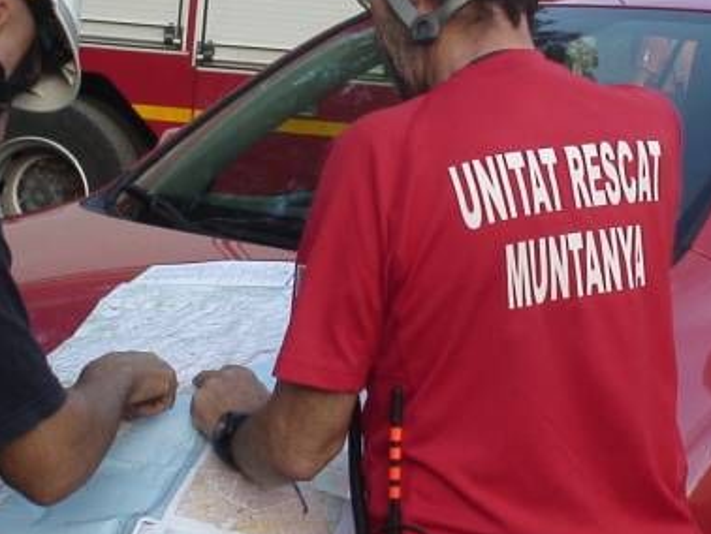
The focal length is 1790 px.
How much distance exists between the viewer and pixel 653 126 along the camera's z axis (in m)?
2.13

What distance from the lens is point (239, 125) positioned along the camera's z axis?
3.92 m

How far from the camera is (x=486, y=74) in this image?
2.06 m

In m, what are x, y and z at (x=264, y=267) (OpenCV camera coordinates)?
(-0.16, 0.00, 3.09)

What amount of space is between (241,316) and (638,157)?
3.01 feet

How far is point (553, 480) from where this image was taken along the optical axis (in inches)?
79.4

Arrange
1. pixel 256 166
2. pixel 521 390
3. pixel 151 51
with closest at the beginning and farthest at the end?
pixel 521 390
pixel 256 166
pixel 151 51

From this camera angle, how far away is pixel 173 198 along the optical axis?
12.1ft

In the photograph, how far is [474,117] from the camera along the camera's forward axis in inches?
79.1

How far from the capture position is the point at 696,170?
2989mm

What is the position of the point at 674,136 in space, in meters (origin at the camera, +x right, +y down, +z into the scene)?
(0.39, -0.16, 2.17)

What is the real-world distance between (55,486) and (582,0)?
1.85 meters

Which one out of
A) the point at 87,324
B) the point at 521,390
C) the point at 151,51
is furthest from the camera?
the point at 151,51

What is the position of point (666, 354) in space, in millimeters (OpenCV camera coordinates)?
(371, 104, 2134)

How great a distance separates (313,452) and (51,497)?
303mm

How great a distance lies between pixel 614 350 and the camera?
2.04 meters

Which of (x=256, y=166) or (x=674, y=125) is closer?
(x=674, y=125)

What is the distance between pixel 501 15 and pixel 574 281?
35cm

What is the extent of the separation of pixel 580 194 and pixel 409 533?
0.43 metres

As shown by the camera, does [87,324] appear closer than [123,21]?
Yes

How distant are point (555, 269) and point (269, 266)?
1163 millimetres

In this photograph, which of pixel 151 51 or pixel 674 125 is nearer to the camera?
pixel 674 125

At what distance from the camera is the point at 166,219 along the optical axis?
11.7 ft
